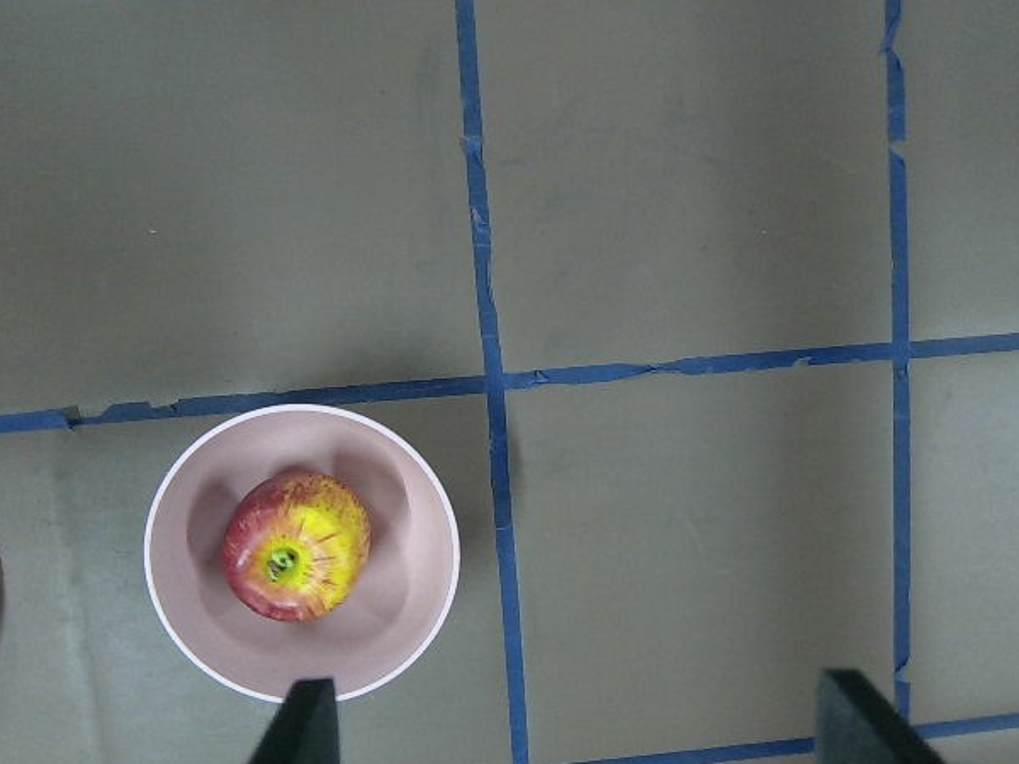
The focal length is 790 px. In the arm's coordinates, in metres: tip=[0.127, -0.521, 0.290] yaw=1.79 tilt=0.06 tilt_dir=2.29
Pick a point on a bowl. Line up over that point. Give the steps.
Bowl: at (399, 559)
Where the gripper would land: (509, 478)
Offset right in the picture ≈ -0.063 m
Offset up in the picture ≈ -0.044 m
Picture right, in the arm's axes = (cos(yaw), sin(yaw)) = (cos(1.79), sin(1.79)) = (-0.217, 0.976)
Picture up, in the arm's axes = (-sin(yaw), cos(yaw)) = (-0.976, -0.217)
Move = offset right · picture right + offset up · picture up = -0.063 · (-0.217, 0.976) + (-0.044) · (-0.976, -0.217) = (0.057, -0.052) m
New position = tip + move = (0.127, -0.521) + (0.057, -0.052) = (0.184, -0.573) m
Length of the move = √(0.057² + (-0.052)²) = 0.077 m
Lined up before moving (within 0.02 m)? 0.077 ≥ 0.02, so no
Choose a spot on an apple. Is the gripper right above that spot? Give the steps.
Apple: at (296, 545)
Where the gripper would land: (509, 478)
Offset right in the picture ≈ -0.108 m
Offset up in the picture ≈ -0.022 m
Picture right, in the arm's axes = (cos(yaw), sin(yaw)) = (cos(1.79), sin(1.79)) = (-0.217, 0.976)
Picture up, in the arm's axes = (-sin(yaw), cos(yaw)) = (-0.976, -0.217)
Move = offset right · picture right + offset up · picture up = -0.108 · (-0.217, 0.976) + (-0.022) · (-0.976, -0.217) = (0.045, -0.101) m
New position = tip + move = (0.127, -0.521) + (0.045, -0.101) = (0.172, -0.622) m
Length of the move = √(0.045² + (-0.101)²) = 0.111 m
Lined up (within 0.02 m)? 0.111 ≥ 0.02, so no
